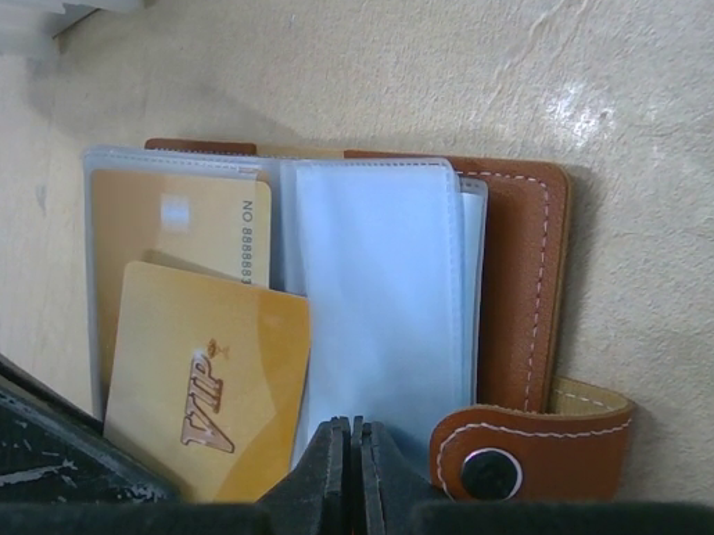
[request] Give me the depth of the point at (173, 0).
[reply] around 8.3 in
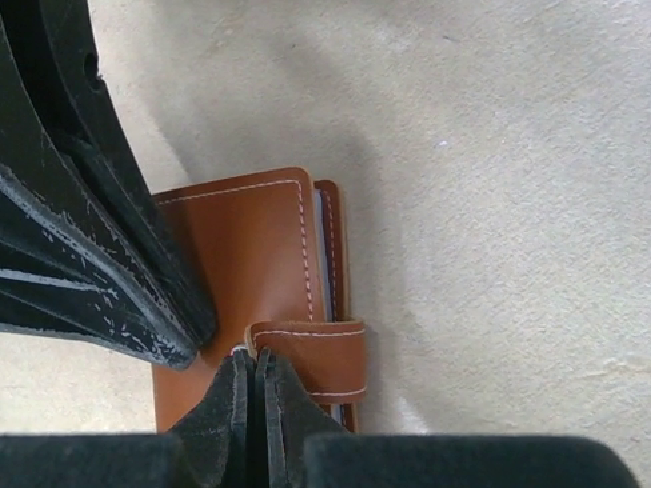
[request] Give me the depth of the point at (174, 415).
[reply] around 7.1 in
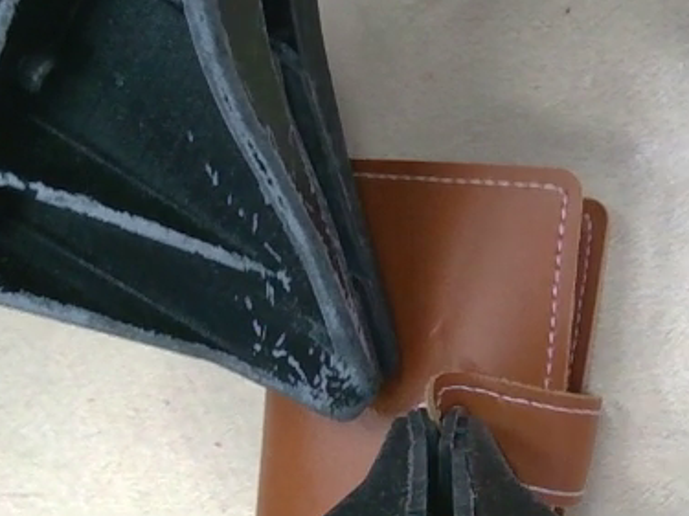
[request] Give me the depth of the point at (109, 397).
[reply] around 9.4 in
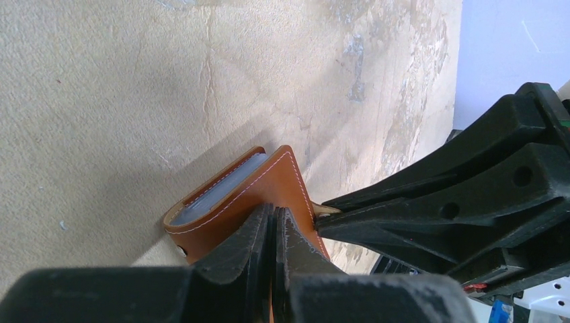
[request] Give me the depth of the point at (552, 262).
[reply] around 4.8 in
